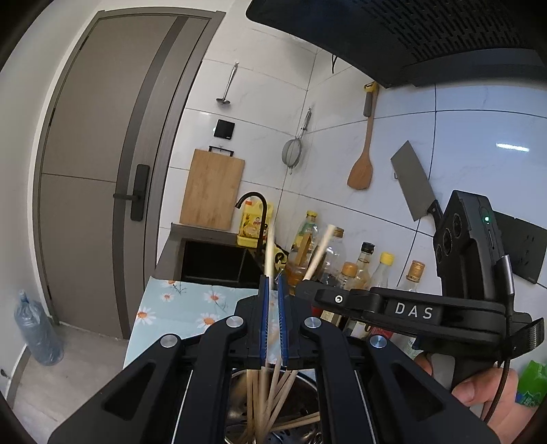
Prompt: How much distance separates the camera from point (x=429, y=179)?
A: 370mm B: 200mm
Response: A

Prompt: How much distance separates the camera from point (x=392, y=81)?
A: 418mm B: 228mm
Response: A

Prompt: How much distance separates the camera from point (x=206, y=137)?
A: 1706mm B: 493mm C: 917mm D: 265mm
Response: C

Prompt: How much distance separates the camera from point (x=245, y=268)?
A: 111mm B: 1023mm C: 487mm D: 232mm
Response: B

Prompt: How much distance separates the camera from point (x=223, y=226)?
A: 377mm B: 629mm C: 1049mm
Response: C

Prompt: How much distance separates the camera from point (x=331, y=141)?
A: 751mm B: 1601mm C: 352mm D: 3412mm
Response: A

Prompt: From the camera, how far is point (x=170, y=119)?
A: 838mm B: 382mm
Response: A

